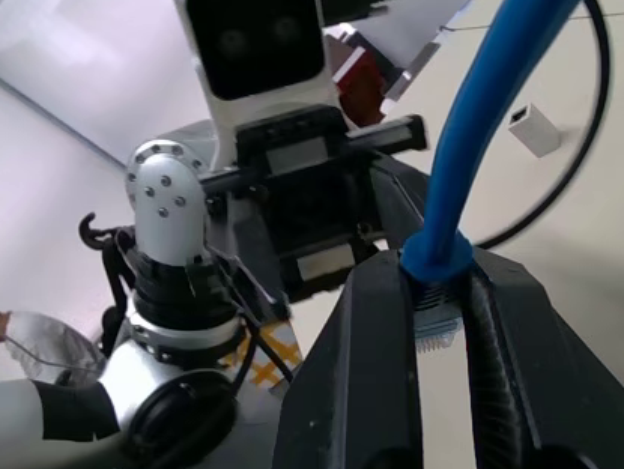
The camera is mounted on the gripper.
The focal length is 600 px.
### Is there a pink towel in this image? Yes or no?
No

### How far does the camera sit from the spot at pixel <86, 450>? Answer in a sentence.
In camera coordinates, the spot at pixel <86, 450> has a depth of 35.2 centimetres.

